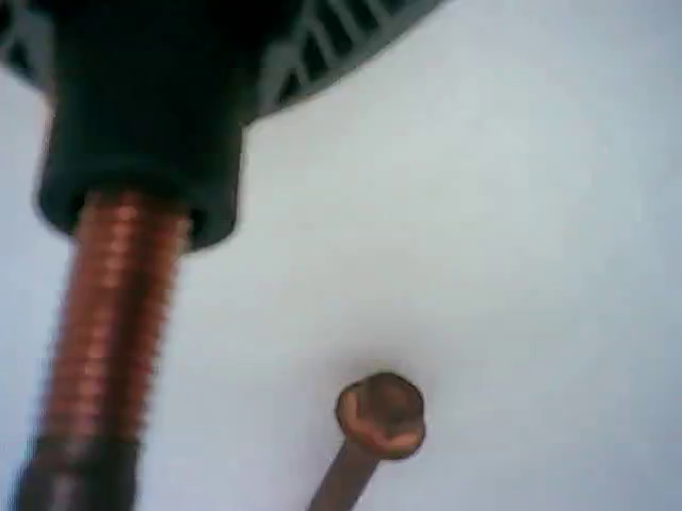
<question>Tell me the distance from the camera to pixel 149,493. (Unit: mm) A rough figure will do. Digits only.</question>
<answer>178</answer>
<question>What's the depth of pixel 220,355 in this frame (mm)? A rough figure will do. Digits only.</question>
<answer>192</answer>
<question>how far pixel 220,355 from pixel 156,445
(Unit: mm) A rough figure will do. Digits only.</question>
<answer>41</answer>
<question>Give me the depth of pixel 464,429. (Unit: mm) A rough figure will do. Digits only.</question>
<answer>190</answer>
